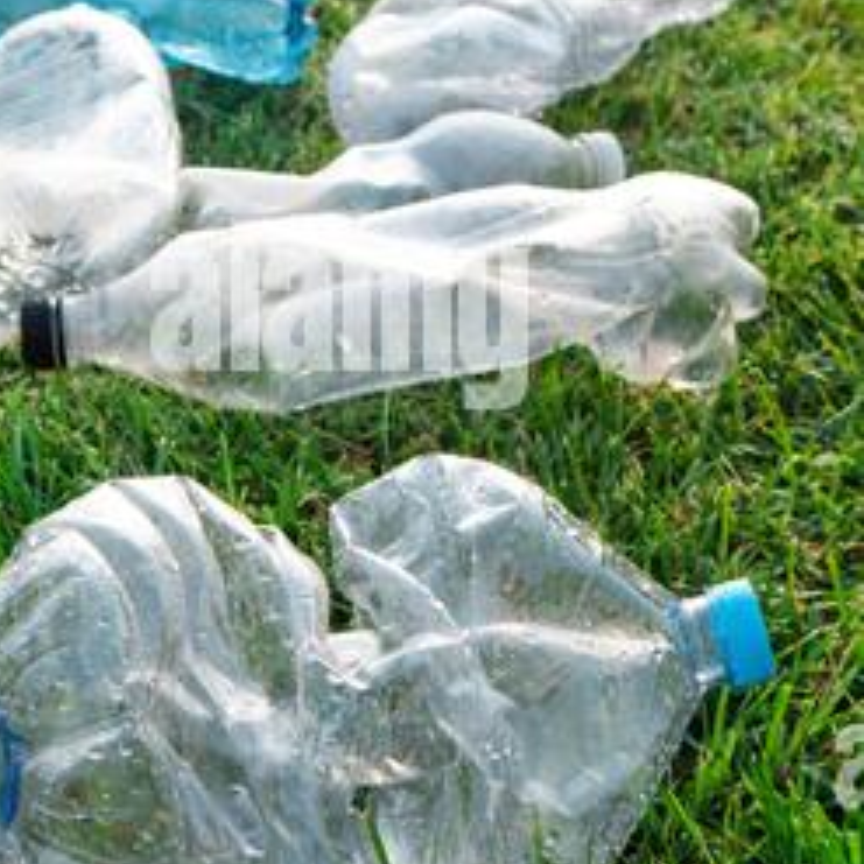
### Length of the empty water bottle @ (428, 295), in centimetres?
29.5 cm or so.

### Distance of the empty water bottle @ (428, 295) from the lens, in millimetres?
Roughly 1032 mm from the viewpoint.

